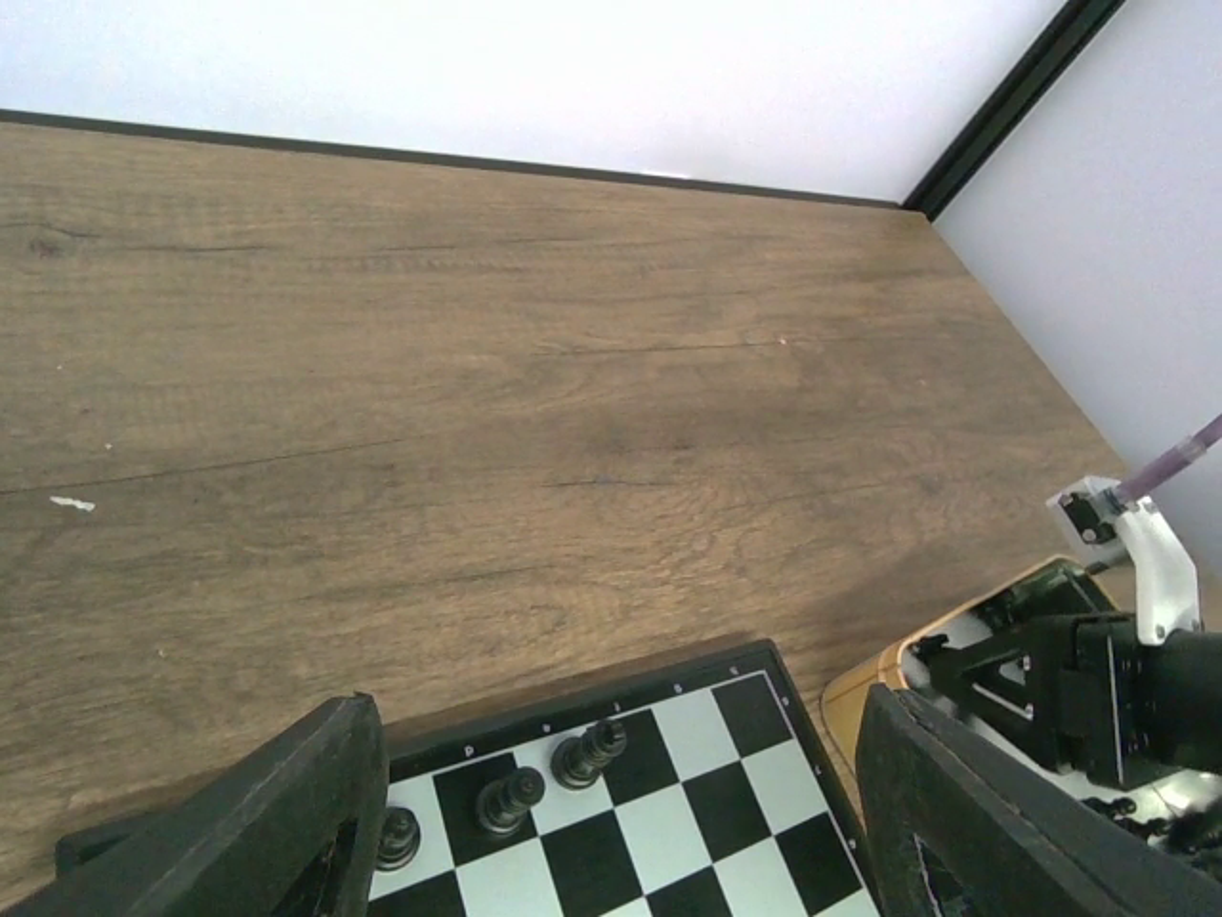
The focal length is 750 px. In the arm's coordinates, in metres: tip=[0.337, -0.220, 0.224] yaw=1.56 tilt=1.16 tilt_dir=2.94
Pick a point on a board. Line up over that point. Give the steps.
Board: at (718, 816)
Going straight down, the gripper lands: below the image
Error right in the image ~ 0.124 m
Error up in the image ~ 0.046 m
Image right, in the arm's axes = (cos(yaw), sin(yaw)) = (cos(1.56), sin(1.56)) = (0.011, 1.000)
Image up, in the arm's axes = (-sin(yaw), cos(yaw)) = (-1.000, 0.011)
Move = error right * image right + error up * image up = 0.124 * (0.011, 1.000) + 0.046 * (-1.000, 0.011) = (-0.045, 0.125) m
Goal = tip + move = (0.337, -0.220) + (-0.045, 0.125) = (0.292, -0.095) m
Distance to move = sqrt((-0.045)**2 + 0.125**2) = 0.133 m
Lined up to begin with (within 0.02 m)? 0.133 >= 0.02, so no
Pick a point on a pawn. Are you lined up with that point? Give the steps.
Pawn: at (579, 759)
Going straight down, the gripper lands: below the image
Error right in the image ~ 0.057 m
Error up in the image ~ 0.057 m
Image right, in the arm's axes = (cos(yaw), sin(yaw)) = (cos(1.56), sin(1.56)) = (0.011, 1.000)
Image up, in the arm's axes = (-sin(yaw), cos(yaw)) = (-1.000, 0.011)
Move = error right * image right + error up * image up = 0.057 * (0.011, 1.000) + 0.057 * (-1.000, 0.011) = (-0.056, 0.058) m
Goal = tip + move = (0.337, -0.220) + (-0.056, 0.058) = (0.281, -0.162) m
Distance to move = sqrt((-0.056)**2 + 0.058**2) = 0.081 m
Lined up (within 0.02 m)? 0.081 >= 0.02, so no
